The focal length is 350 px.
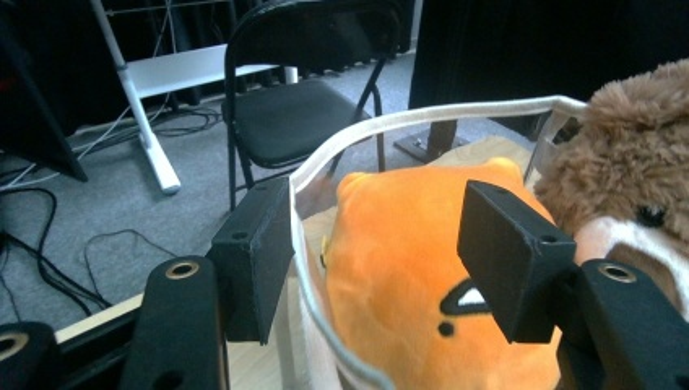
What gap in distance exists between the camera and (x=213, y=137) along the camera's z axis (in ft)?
5.661

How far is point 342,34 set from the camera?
761 mm

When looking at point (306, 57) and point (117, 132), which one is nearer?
point (306, 57)

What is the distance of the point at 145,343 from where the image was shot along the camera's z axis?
0.052 metres

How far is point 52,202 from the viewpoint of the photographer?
1.351 meters

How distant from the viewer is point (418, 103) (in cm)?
148.4

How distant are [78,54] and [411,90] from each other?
148.2 centimetres

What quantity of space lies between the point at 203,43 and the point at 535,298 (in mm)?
1974

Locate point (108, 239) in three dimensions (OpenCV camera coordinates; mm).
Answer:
(-814, 153, 1206)

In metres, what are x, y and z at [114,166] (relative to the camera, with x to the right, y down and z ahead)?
(-1.005, -0.126, 1.532)

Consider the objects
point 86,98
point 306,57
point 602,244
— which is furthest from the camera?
point 86,98

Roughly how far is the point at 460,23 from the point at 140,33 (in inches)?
53.81

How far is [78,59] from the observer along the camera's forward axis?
1.575 meters

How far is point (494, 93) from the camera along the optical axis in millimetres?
1486

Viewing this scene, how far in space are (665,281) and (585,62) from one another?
4.213 feet

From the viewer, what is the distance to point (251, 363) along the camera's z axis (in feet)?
1.007

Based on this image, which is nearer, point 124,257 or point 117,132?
point 124,257
